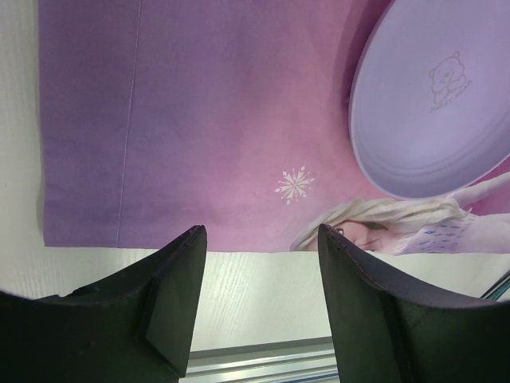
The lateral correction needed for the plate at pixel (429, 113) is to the right.
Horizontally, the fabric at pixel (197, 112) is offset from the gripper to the left.
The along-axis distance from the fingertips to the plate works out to 14 cm.
